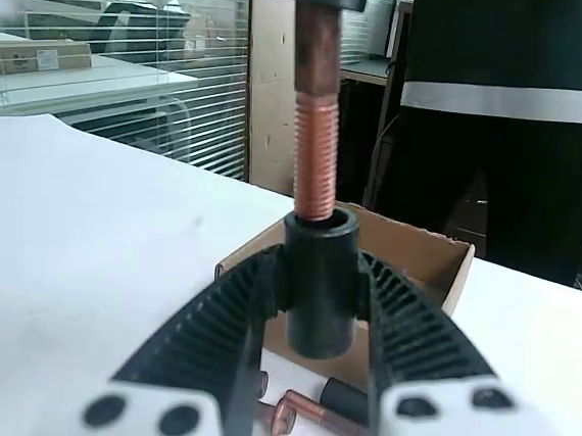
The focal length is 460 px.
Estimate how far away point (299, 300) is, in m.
0.129
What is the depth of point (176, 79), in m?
0.973
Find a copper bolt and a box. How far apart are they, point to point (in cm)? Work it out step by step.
Copper bolt: at (307, 407), depth ≈ 27.3 cm
Box: at (23, 57), depth ≈ 80.6 cm
Gap in the image plane ≈ 64.2 cm
Depth gap = 80.6 − 27.3 = 53.3 cm
Distance = √(gap in the image plane² + depth gap²) = √(64.2² + 53.3²) = 83.4 cm
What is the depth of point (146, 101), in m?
0.945
